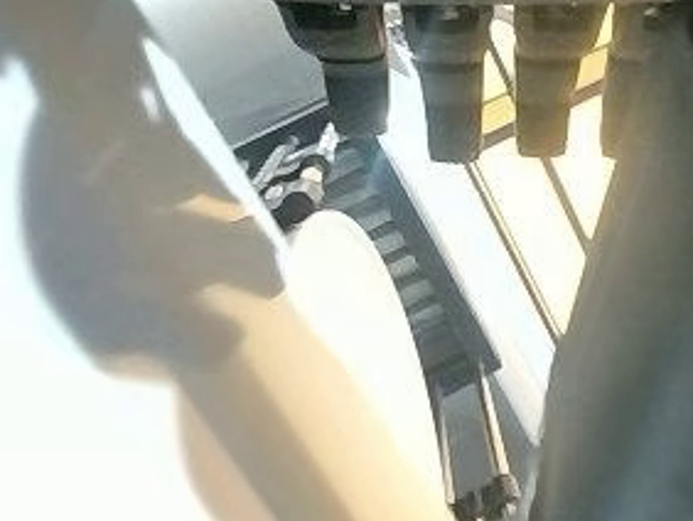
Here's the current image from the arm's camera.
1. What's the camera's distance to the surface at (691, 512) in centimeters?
~6.2cm
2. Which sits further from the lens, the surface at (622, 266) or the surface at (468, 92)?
the surface at (468, 92)
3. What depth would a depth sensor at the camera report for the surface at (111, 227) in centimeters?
~7.1cm
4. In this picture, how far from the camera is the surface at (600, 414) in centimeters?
~6.6cm
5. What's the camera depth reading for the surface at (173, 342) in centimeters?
~7.3cm
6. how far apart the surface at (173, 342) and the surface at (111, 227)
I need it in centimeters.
~1.1cm
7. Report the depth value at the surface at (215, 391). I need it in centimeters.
~7.4cm
